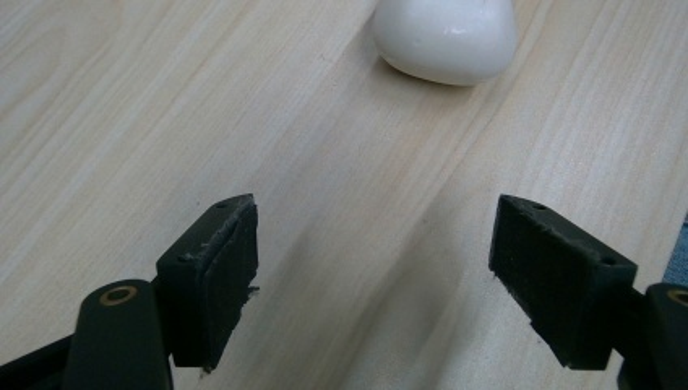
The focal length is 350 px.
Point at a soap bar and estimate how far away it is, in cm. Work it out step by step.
Location: (445, 36)
Opposite edges: (375, 43), (516, 43)
Size in the image = 516 - 375 = 141 px
Actual size ≈ 5.0 cm
Distance = focal length · actual size / size in the image = 350 · 5.0 / 141 = 12.4 cm
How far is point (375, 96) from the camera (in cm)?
14.2
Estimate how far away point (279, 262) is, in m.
0.127
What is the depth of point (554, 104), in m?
0.141
